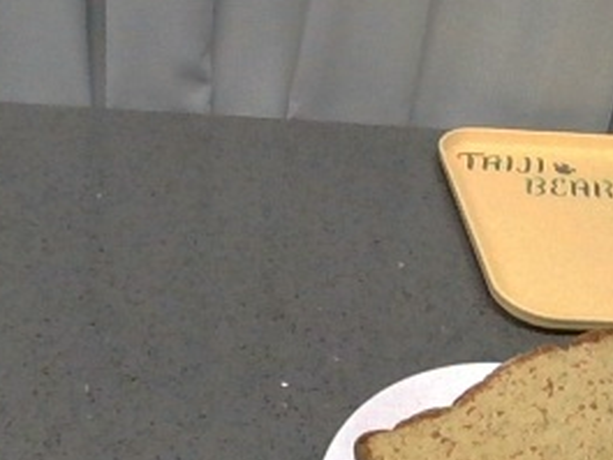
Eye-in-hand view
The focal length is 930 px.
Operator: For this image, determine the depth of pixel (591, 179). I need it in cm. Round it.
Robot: 71
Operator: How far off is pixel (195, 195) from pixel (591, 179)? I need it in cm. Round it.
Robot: 30
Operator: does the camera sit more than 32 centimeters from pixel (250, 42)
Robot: yes
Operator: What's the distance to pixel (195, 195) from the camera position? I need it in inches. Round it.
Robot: 25
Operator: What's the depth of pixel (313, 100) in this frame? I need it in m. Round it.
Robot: 0.73
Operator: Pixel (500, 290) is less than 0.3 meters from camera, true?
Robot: no
